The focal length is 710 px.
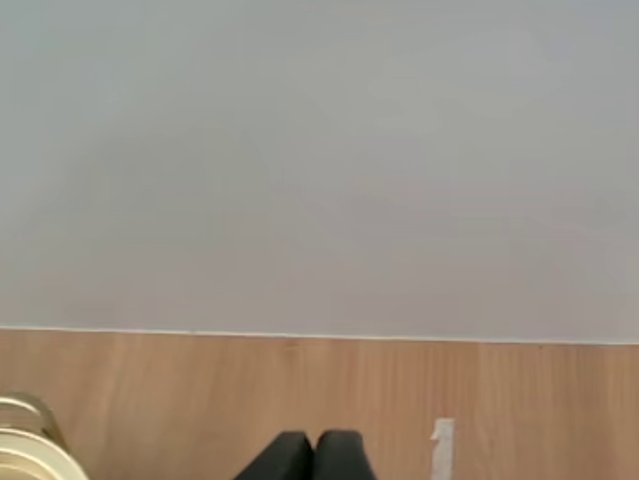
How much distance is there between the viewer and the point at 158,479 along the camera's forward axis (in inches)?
18.14

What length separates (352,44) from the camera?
30.3 centimetres

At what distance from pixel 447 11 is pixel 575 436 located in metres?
0.273

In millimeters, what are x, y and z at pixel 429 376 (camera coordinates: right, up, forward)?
(73, -91, 466)

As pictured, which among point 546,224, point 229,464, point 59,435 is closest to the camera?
point 546,224

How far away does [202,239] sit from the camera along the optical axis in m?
0.433

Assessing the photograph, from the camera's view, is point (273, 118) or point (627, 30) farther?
point (273, 118)

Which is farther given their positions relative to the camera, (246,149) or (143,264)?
(143,264)

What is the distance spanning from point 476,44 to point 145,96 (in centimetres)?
15.7

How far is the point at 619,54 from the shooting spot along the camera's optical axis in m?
0.282

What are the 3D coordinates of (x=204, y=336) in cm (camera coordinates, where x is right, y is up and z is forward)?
(-8.3, -7.0, 52.6)

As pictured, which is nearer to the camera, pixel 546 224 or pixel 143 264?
pixel 546 224

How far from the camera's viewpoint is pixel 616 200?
348 mm

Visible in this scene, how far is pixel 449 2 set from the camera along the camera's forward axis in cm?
27.9

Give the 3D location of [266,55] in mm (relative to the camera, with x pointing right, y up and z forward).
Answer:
(-22, 80, 316)

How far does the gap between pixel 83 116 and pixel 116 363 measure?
22.2cm

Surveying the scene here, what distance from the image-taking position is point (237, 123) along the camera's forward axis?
0.352 meters

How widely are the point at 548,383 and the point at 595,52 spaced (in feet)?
0.777

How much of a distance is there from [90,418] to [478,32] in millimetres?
371

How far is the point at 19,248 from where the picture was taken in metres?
0.475

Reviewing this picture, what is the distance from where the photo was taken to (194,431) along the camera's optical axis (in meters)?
0.477

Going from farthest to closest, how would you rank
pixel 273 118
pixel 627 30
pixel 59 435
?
pixel 59 435, pixel 273 118, pixel 627 30

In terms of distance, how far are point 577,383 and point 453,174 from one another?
18.0 centimetres
